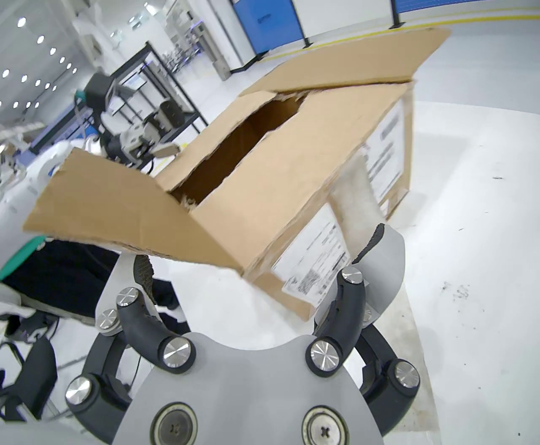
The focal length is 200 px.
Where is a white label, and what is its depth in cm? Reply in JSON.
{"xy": [317, 254], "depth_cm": 20.5}
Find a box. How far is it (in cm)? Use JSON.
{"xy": [271, 195], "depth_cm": 19.1}
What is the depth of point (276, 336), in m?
0.267
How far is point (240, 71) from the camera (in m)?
3.996
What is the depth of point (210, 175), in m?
0.414
